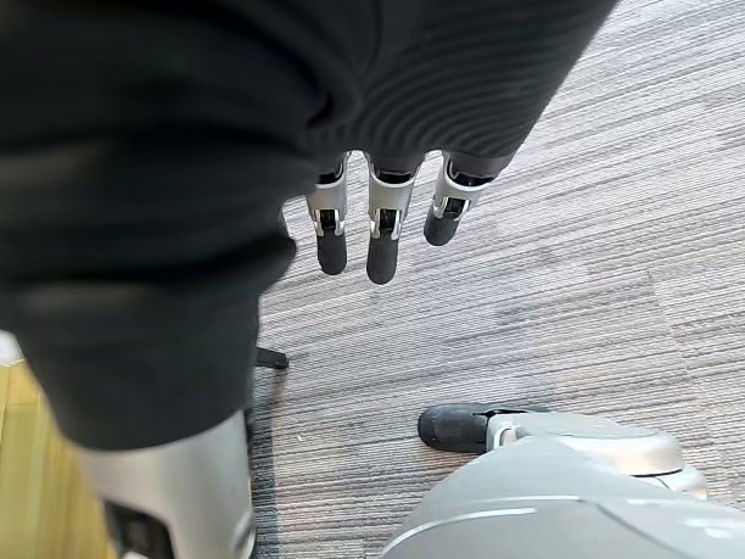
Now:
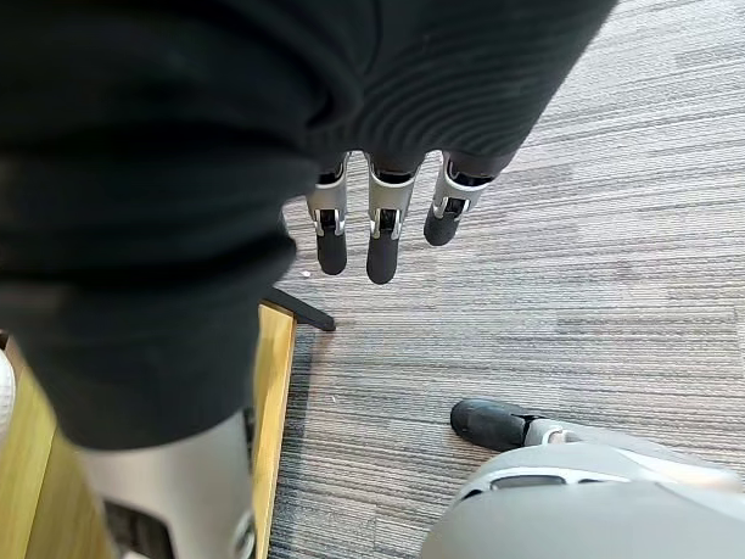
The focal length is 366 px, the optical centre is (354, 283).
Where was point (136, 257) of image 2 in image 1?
on the gripper
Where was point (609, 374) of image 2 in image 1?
[553, 354]
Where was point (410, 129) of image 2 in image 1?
on the gripper
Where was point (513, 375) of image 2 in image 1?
[467, 374]
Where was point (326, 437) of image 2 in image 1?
[299, 480]
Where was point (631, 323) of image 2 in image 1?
[561, 302]
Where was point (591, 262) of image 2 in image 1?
[514, 253]
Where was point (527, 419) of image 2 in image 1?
[488, 415]
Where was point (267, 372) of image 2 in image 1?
hidden
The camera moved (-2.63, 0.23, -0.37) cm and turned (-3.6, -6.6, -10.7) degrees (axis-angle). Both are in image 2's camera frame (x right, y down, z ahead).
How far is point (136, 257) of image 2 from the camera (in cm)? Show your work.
Match in image 1: it moves with the camera, so can't triangulate
Depth by eye ≈ 4.4 cm
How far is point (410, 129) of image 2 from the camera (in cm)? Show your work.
Match in image 1: it moves with the camera, so can't triangulate
Depth by eye ≈ 6.9 cm
